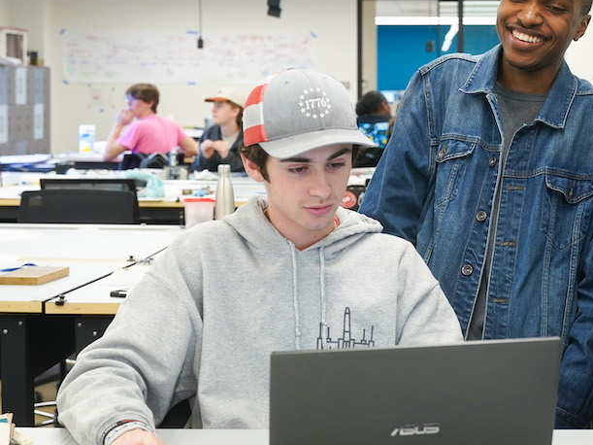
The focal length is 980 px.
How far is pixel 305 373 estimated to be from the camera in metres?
1.18

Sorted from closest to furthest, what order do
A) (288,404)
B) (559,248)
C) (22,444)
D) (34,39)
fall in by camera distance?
(288,404), (22,444), (559,248), (34,39)

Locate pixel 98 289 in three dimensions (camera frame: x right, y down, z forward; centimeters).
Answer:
(-58, 19, 292)

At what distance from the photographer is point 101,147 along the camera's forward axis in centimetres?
944

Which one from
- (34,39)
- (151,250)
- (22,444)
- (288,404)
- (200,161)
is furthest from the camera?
(34,39)

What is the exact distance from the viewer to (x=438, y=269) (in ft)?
6.68

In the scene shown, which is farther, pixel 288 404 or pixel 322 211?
pixel 322 211

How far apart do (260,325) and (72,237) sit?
239 centimetres

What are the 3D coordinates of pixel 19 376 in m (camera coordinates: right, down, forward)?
(-0.79, 0.44, 2.90)

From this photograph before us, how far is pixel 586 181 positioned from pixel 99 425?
1.07m

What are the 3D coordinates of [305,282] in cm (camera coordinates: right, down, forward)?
(2, 10, 167)

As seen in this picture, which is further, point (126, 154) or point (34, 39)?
point (34, 39)

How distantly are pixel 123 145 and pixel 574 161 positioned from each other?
19.6ft

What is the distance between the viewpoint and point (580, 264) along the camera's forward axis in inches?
78.1

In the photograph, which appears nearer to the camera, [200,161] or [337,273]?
[337,273]

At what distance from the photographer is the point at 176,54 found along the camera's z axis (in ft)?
41.5

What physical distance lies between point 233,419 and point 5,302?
1374 millimetres

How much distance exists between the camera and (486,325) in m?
2.00

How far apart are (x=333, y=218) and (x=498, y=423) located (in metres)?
0.55

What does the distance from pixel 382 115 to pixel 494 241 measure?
597 centimetres

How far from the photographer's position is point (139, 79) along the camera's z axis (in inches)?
502

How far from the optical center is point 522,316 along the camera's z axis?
198 cm

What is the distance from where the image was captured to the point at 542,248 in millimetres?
1978
